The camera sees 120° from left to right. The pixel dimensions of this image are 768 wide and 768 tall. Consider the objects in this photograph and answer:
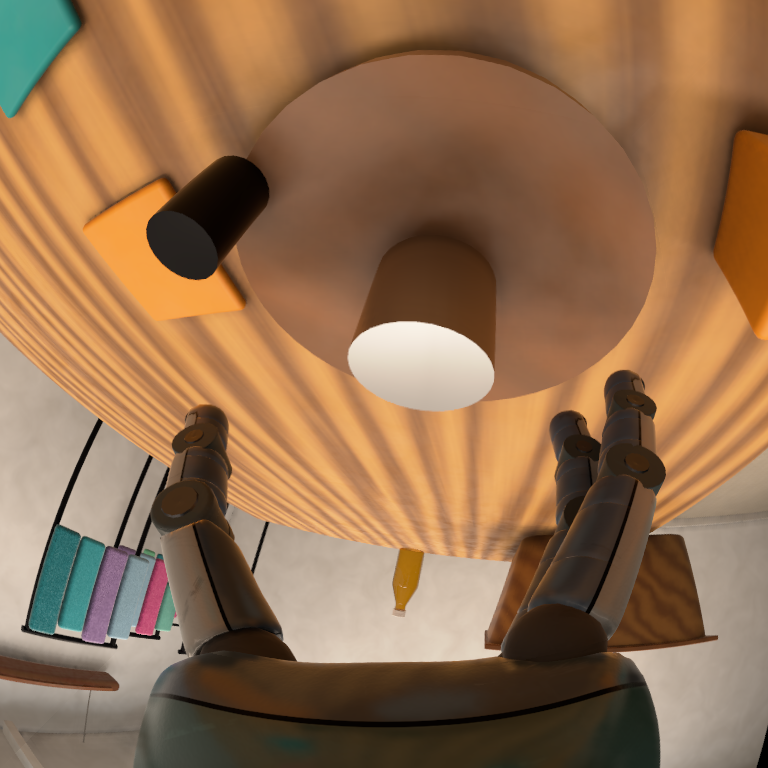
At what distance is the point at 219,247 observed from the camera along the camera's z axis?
9.0cm

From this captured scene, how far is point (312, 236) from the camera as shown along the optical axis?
0.122 meters

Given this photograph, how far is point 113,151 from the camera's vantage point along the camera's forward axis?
119 mm

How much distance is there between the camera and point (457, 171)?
0.091 m

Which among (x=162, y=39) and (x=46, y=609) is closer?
(x=162, y=39)

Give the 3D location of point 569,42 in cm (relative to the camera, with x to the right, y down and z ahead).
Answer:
(5.5, -10.1, 6.5)

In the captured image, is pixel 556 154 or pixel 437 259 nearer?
pixel 556 154

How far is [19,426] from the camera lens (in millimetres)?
1979

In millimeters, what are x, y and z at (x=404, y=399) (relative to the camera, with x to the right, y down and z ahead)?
(7, 5, 123)

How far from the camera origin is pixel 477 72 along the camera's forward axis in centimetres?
6.5

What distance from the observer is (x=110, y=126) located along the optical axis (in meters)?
0.107

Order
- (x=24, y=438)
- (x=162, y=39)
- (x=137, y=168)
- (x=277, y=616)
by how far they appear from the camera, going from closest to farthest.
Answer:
(x=162, y=39)
(x=137, y=168)
(x=24, y=438)
(x=277, y=616)

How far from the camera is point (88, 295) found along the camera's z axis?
0.743ft

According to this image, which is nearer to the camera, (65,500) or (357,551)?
(65,500)

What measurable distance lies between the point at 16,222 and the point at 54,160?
10.6cm

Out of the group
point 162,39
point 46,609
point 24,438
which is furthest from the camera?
point 24,438

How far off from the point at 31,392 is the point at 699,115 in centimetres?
372.3

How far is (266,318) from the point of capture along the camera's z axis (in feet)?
0.691

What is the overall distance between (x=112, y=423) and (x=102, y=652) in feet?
13.598

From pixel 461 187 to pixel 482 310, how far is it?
0.122ft

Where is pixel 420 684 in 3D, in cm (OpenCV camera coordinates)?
(0.4, 3.5, 3.3)

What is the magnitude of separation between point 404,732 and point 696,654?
193.61 inches

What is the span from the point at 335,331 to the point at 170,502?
0.109 meters
